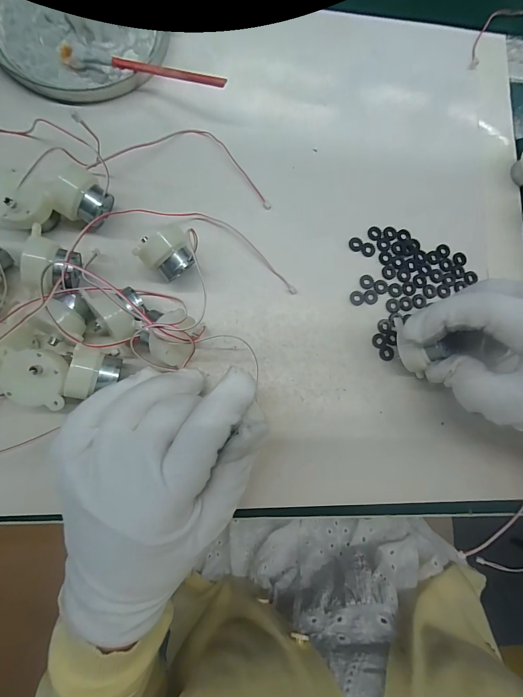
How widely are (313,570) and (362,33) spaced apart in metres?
0.493

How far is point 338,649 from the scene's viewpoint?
21.5 cm

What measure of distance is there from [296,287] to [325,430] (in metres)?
0.103

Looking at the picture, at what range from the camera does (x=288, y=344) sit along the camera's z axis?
0.722 feet

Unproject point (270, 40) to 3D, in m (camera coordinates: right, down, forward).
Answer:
(0.007, -0.244, 0.247)

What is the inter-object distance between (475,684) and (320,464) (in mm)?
153

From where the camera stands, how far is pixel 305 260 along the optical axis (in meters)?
0.227

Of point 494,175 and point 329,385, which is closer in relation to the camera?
point 329,385

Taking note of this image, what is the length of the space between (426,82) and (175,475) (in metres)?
0.344

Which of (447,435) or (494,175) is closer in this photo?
(447,435)

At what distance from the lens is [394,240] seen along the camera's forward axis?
236mm

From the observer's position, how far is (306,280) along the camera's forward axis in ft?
0.740

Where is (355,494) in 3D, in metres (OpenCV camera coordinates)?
(0.062, 0.098, 0.208)

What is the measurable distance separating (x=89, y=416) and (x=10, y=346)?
0.212 feet

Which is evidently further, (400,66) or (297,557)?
(297,557)

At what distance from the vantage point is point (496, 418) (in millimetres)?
174

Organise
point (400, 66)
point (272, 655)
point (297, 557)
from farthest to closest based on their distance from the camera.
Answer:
point (297, 557)
point (400, 66)
point (272, 655)

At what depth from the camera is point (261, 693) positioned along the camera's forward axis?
0.600 ft

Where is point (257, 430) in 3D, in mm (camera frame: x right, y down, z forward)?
(-2, 41, 156)

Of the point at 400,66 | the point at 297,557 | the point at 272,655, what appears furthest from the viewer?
the point at 297,557

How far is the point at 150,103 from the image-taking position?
22.9 centimetres

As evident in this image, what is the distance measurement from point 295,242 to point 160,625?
0.276m

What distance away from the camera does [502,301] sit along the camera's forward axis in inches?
6.35
